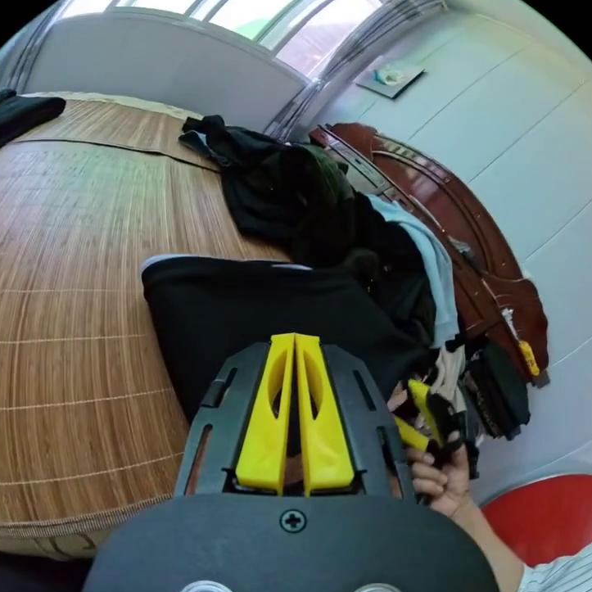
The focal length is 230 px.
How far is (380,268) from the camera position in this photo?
26.99 inches

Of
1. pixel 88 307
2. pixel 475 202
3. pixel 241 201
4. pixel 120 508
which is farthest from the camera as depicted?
pixel 475 202

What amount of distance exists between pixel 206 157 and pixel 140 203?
0.45 meters

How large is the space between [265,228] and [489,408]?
41.77 inches

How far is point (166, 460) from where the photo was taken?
0.17m

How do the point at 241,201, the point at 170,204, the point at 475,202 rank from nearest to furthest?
the point at 170,204 → the point at 241,201 → the point at 475,202

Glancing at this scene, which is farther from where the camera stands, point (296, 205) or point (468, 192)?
point (468, 192)

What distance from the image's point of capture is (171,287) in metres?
0.25

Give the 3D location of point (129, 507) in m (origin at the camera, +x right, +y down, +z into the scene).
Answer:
(-0.161, 0.187, 0.118)

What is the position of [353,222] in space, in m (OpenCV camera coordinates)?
(0.159, -0.211, 0.632)

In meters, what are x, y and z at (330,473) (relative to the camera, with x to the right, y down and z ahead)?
(0.011, 0.052, 0.054)

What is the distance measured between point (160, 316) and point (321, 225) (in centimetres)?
47.5

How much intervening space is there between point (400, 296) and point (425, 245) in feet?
0.89

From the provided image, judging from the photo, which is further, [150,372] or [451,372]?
[451,372]

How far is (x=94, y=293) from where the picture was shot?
23.9cm

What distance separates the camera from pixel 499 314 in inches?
37.79

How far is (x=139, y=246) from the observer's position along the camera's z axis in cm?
33.3

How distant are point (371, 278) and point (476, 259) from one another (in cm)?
98.6

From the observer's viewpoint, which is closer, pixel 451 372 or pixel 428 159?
pixel 451 372

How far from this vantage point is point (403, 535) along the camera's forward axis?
3.1cm

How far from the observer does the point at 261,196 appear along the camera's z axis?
2.239ft

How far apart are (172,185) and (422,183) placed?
1.56 metres

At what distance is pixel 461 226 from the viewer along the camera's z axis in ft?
4.00
